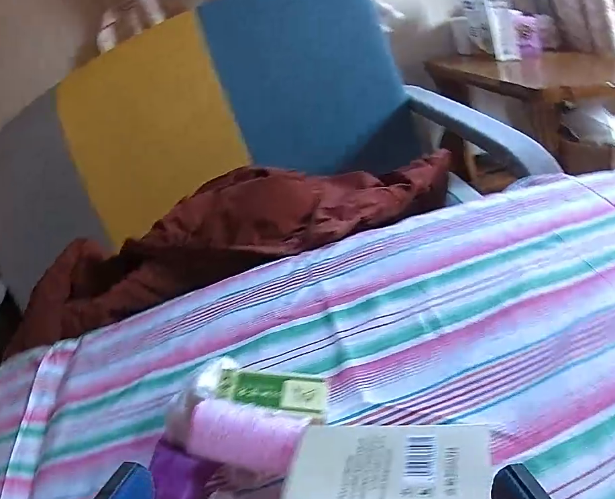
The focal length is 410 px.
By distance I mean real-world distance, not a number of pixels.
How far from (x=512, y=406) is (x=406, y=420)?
0.070m

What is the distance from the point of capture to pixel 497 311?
29.0 centimetres

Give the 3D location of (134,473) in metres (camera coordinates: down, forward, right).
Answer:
(0.058, 0.092, -0.048)

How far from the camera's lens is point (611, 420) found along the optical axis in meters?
0.185

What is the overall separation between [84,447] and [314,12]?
907mm

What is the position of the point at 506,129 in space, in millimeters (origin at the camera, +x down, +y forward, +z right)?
(-215, 611, 320)

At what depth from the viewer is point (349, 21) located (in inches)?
32.76

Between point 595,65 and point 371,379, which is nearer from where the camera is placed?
point 371,379

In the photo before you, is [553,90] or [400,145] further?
[400,145]

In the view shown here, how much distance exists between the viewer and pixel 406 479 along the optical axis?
0.159m

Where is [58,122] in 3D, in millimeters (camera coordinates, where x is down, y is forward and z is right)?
(-340, 835, -588)

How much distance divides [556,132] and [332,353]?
747mm

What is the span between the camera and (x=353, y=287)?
1.190ft

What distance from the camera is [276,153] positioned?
2.941ft

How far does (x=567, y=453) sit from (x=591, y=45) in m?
1.362

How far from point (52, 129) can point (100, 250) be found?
480mm

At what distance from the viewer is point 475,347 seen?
268mm

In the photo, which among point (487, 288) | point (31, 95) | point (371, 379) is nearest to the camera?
point (371, 379)

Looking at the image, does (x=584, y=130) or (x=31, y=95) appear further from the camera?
(x=31, y=95)

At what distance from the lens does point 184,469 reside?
0.221m

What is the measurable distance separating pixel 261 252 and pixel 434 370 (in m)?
0.264

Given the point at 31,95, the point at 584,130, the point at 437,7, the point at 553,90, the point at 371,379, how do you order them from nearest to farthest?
the point at 371,379 < the point at 553,90 < the point at 584,130 < the point at 31,95 < the point at 437,7

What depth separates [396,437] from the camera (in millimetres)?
179
